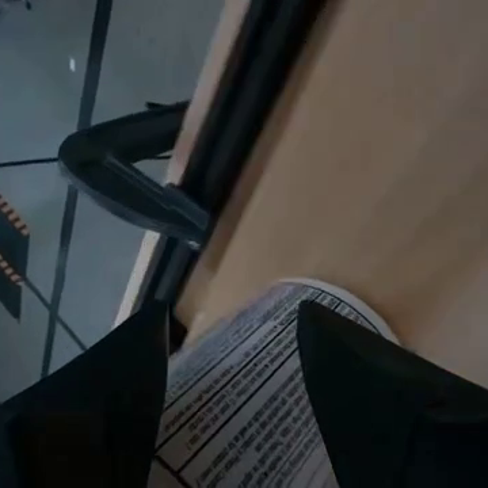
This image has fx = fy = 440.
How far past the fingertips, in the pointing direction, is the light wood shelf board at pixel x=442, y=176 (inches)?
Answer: About 0.6 in
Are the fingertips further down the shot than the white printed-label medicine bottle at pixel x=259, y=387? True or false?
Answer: False
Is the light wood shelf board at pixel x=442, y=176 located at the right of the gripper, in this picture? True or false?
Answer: True
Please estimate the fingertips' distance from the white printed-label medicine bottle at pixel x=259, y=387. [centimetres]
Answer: About 1.7 cm
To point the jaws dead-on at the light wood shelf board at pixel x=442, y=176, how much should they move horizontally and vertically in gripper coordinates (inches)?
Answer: Right by 2.1 in, up by 1.3 in
